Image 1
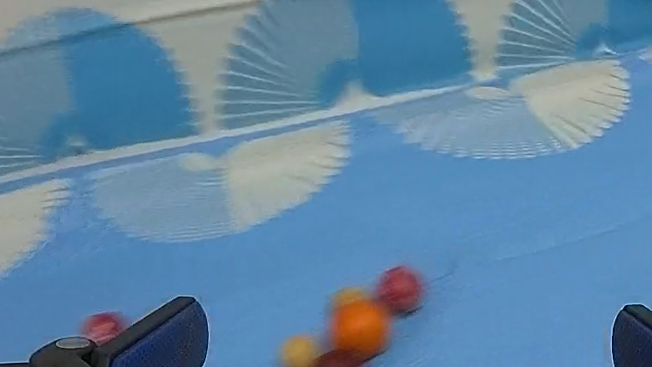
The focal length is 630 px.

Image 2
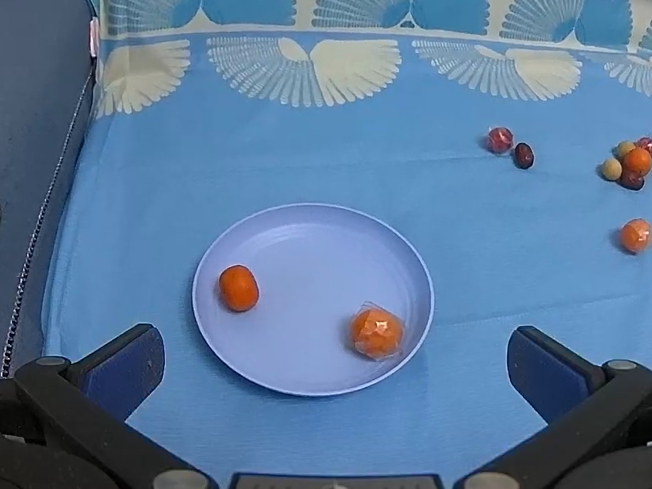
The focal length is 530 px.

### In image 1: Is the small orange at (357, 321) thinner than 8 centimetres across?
yes

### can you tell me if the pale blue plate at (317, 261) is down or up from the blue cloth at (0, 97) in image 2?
down

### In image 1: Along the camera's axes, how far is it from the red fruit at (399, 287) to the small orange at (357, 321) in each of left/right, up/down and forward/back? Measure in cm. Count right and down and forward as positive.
(-2.5, +1.6, -3.0)

